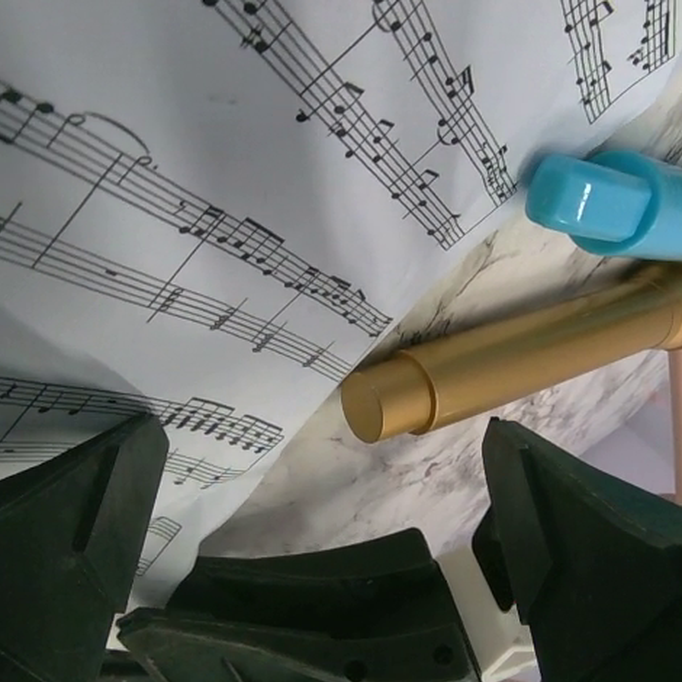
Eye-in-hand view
> fingers to the rose-gold tube at (453, 378) how far
(Unit: centimeters) No need to be exact. Return JSON.
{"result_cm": 7}
